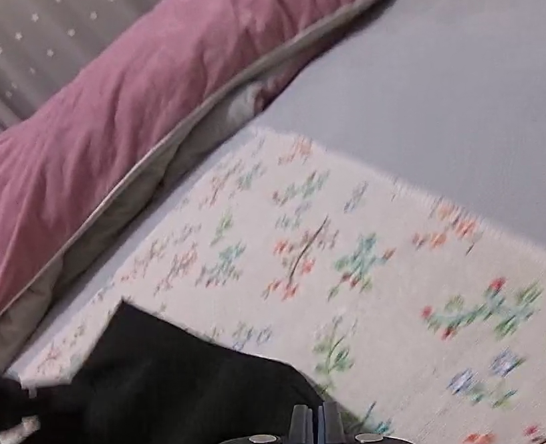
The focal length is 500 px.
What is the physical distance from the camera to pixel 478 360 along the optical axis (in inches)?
6.60

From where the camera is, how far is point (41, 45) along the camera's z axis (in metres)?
1.900

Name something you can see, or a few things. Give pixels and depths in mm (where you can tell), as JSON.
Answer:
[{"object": "black pants", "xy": [184, 374]}, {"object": "floral blanket", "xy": [385, 262], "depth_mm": 243}]

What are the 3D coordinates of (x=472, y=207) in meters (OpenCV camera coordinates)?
(0.098, -0.009, 0.232)

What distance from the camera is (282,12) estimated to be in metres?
0.584

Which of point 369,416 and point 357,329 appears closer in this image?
point 369,416

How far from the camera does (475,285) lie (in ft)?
0.640

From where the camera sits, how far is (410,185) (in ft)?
0.914

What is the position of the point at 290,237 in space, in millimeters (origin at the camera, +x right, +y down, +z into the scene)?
(11, 10, 322)

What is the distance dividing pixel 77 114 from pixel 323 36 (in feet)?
1.059

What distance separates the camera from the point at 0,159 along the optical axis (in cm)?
65.5

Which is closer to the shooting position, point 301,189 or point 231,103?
point 301,189

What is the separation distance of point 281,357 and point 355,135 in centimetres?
19.6

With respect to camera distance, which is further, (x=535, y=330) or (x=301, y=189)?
(x=301, y=189)

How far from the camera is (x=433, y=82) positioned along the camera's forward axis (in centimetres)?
35.8

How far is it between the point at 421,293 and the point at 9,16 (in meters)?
2.245

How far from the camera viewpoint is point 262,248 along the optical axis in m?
0.335

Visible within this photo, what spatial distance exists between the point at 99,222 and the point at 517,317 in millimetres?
521
